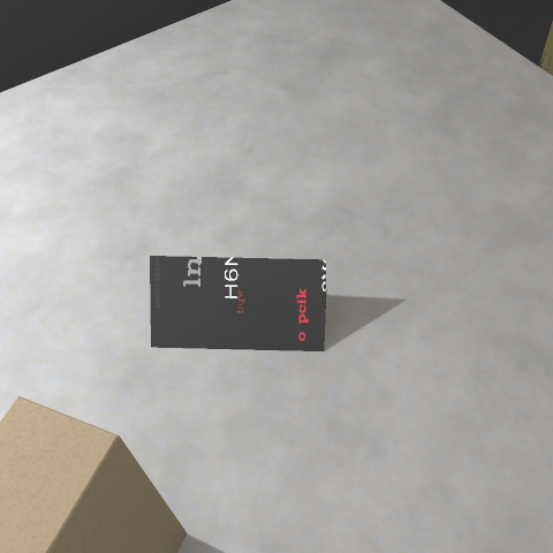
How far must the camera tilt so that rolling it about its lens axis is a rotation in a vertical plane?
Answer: approx. 54°
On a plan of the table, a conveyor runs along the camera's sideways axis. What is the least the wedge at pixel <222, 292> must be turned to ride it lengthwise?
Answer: approx. 4°
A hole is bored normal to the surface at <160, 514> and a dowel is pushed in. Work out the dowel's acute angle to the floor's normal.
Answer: approx. 90°
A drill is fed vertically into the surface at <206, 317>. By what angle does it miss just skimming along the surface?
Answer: approx. 47°
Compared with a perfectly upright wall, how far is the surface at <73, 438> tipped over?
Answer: approx. 90°
